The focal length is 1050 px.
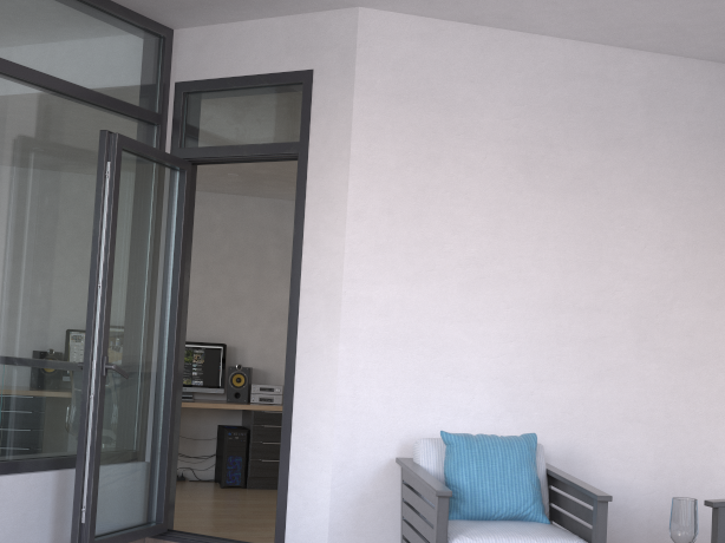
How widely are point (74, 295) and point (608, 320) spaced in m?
2.79

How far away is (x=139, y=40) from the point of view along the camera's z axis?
5.70m

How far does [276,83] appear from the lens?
552 centimetres

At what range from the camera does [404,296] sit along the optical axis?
530 cm

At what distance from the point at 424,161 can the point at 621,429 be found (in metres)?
1.79

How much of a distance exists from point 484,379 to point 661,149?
5.37ft

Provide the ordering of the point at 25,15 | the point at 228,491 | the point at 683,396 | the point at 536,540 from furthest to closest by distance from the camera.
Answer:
the point at 228,491 > the point at 683,396 > the point at 25,15 > the point at 536,540

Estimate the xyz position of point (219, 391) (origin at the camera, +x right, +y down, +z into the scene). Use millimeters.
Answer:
(-1320, 1105, 9636)

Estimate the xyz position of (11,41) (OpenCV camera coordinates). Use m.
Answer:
(-1.63, -1.07, 4.93)

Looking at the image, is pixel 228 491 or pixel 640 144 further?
pixel 228 491

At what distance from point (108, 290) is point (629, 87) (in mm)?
2971

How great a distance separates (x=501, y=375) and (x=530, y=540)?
1.10 meters

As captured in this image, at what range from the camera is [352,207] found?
5248mm

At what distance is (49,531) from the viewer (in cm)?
506

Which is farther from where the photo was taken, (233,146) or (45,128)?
(233,146)

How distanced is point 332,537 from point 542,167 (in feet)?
7.24

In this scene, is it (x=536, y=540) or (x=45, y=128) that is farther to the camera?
(x=45, y=128)

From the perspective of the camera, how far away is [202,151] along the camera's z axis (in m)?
5.72

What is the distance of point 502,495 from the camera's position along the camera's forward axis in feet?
15.8

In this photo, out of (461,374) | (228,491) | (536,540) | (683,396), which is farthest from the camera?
(228,491)

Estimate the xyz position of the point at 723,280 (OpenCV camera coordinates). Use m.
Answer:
(2.01, 0.05, 5.81)

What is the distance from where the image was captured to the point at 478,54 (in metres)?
5.49

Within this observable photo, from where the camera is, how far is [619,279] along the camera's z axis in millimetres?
5633
